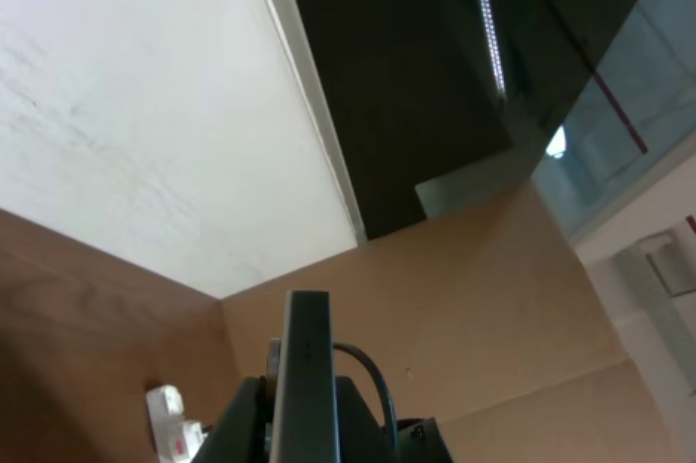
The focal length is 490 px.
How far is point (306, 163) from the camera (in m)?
0.684
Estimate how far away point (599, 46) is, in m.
0.789
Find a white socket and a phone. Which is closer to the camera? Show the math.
White socket: at (176, 420), depth ≈ 67.8 cm
Phone: at (306, 389), depth ≈ 8.1 cm
Comparison: 8.1 < 67.8
Answer: phone
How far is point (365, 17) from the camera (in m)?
0.547
